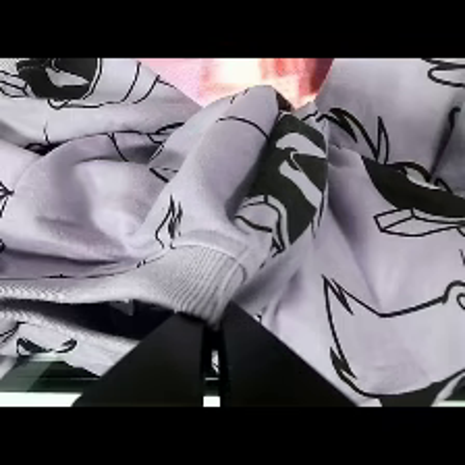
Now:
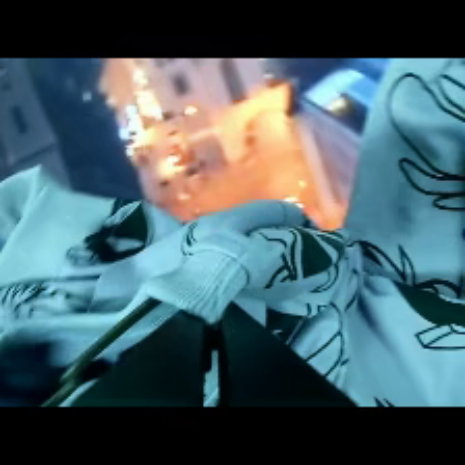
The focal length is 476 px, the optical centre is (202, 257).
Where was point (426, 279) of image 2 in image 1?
[399, 160]
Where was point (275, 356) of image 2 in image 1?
on the gripper
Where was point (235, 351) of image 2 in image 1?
on the gripper
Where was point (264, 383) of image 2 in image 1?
on the gripper
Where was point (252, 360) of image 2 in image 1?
on the gripper
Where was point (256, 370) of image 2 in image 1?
on the gripper
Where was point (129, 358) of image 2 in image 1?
on the gripper
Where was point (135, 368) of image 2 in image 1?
on the gripper
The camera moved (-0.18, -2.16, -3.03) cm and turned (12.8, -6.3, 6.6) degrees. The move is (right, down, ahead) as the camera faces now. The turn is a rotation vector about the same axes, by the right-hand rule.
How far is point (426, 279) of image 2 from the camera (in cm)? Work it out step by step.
Match in image 1: (399, 160)
Lens distortion: small
Corrected for the turn = (399, 160) rotated by (-12.8, 6.3, -6.6) degrees = (450, 240)
Shift in y = 240 - 279 = -39 px
Pixels from centre = 240 - 257 = -17 px
Depth = (focal length * move down - pixels from centre * move ahead) / shift = (476 * (-2.16) - (-17) * (-3.03)) / (-39) = (-1028.16 - 51.51) / (-39) = -1079.67 / (-39) = 27.7 cm
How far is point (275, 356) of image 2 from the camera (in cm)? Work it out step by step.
Match in image 1: it moves with the camera, so can't triangulate
Depth by eye ~ 11.5 cm
